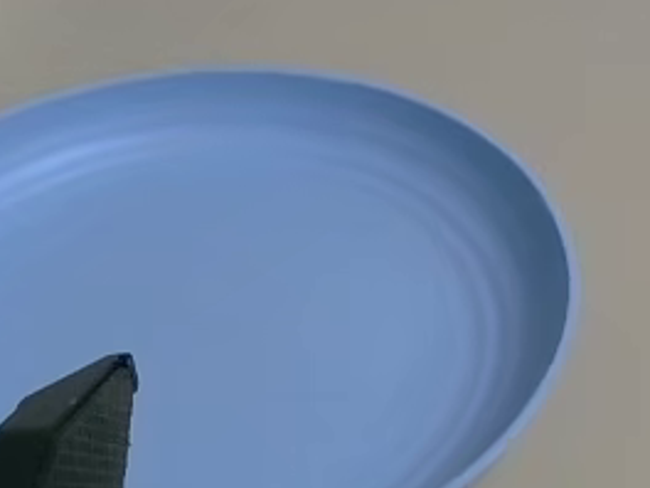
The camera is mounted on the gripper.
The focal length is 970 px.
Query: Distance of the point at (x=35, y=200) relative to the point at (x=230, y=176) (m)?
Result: 0.059
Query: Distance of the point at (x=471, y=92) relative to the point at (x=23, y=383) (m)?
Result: 0.196
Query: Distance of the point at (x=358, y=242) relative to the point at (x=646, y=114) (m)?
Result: 0.129
